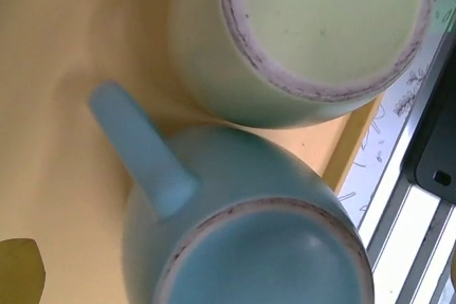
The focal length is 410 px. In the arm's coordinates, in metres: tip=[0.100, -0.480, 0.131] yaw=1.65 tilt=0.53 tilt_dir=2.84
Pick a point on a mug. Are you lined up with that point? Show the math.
Mug: at (299, 14)
Spot straight below the gripper: (241, 248)
Gap right in the image ≈ 0.014 m
Gap up in the image ≈ 0.056 m
Image right, in the arm's axes = (cos(yaw), sin(yaw)) = (cos(1.65), sin(1.65)) = (-0.079, 0.997)
Image up, in the arm's axes = (-sin(yaw), cos(yaw)) = (-0.997, -0.079)
Move = gap right * image right + gap up * image up = 0.014 * (-0.079, 0.997) + 0.056 * (-0.997, -0.079) = (-0.057, 0.010) m
Goal = tip + move = (0.100, -0.480) + (-0.057, 0.010) = (0.043, -0.470) m
Length of the move = sqrt((-0.057)^2 + 0.010^2) = 0.058 m
Lined up (within 0.02 m)? 0.058 >= 0.02, so no
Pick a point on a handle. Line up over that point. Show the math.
Handle: at (167, 183)
Spot straight below the gripper: (241, 248)
Gap right in the image ≈ -0.017 m
Gap up in the image ≈ 0.014 m
Image right, in the arm's axes = (cos(yaw), sin(yaw)) = (cos(1.65), sin(1.65)) = (-0.079, 0.997)
Image up, in the arm's axes = (-sin(yaw), cos(yaw)) = (-0.997, -0.079)
Move = gap right * image right + gap up * image up = -0.017 * (-0.079, 0.997) + 0.014 * (-0.997, -0.079) = (-0.013, -0.018) m
Goal = tip + move = (0.100, -0.480) + (-0.013, -0.018) = (0.087, -0.498) m
Length of the move = sqrt((-0.013)^2 + (-0.018)^2) = 0.022 m
Lined up before moving (within 0.02 m)? 0.022 >= 0.02, so no
